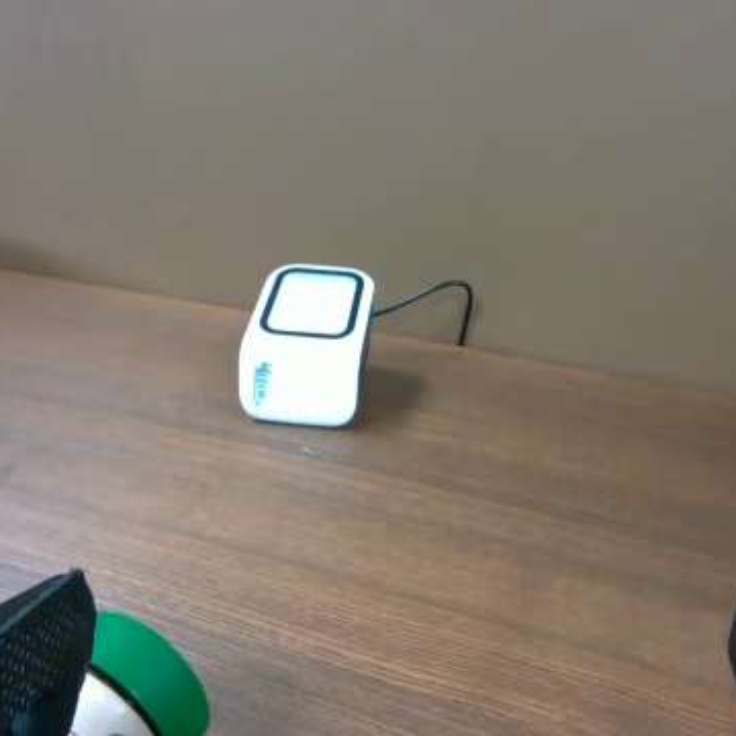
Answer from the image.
What would you say the width of the white scanner is? Reply in plain English.
The span of the white scanner from edge to edge is 3.6 inches.
Is the white scanner nearer to the camera than the green lid, or the other way round? Reply in plain English.
Looking at the green lid and the white scanner, what sits nearer the lens is the green lid.
Find the distance between the green lid located at (x=140, y=663) and the white scanner located at (x=303, y=354). Reply in plain English.
As the crow flies, the green lid located at (x=140, y=663) to the white scanner located at (x=303, y=354) is 10.8 inches.
